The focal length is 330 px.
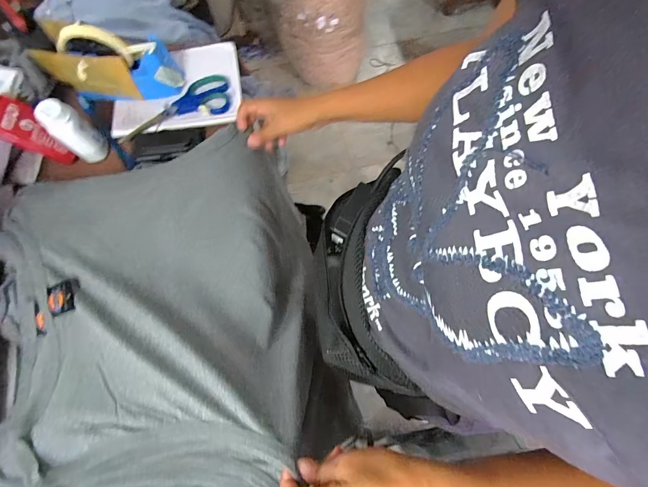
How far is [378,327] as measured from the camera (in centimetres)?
30.1

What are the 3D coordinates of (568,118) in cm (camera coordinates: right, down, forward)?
(10.8, -5.5, 14.7)

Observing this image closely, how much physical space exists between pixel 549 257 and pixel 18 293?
0.568m

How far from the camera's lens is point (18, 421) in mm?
366

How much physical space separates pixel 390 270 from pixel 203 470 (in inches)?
12.20

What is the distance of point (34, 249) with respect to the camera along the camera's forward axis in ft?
1.405

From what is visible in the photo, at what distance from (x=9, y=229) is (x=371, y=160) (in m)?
1.261

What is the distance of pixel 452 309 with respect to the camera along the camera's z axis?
0.193 metres

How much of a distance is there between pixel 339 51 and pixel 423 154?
137.1cm

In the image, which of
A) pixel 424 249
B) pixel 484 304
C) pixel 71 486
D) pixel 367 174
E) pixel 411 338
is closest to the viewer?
pixel 484 304

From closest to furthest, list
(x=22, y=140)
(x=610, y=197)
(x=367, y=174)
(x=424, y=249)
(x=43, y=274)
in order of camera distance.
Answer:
(x=610, y=197) → (x=424, y=249) → (x=43, y=274) → (x=22, y=140) → (x=367, y=174)

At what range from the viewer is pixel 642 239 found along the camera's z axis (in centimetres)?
12.1

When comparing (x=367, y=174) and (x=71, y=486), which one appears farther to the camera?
(x=367, y=174)

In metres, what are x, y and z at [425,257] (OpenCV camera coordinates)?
(0.065, 0.009, 0.215)

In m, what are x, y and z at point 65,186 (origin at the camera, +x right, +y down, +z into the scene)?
(-0.367, -0.081, 0.471)

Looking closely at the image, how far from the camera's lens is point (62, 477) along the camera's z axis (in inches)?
13.69

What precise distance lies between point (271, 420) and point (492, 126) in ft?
1.063

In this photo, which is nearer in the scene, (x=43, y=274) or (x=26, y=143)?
(x=43, y=274)

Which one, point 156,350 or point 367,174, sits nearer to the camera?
point 156,350

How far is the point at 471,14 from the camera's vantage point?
1.565 m

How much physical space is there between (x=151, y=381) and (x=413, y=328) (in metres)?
0.295

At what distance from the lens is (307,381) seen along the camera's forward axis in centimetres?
41.0

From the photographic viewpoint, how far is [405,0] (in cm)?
161.9
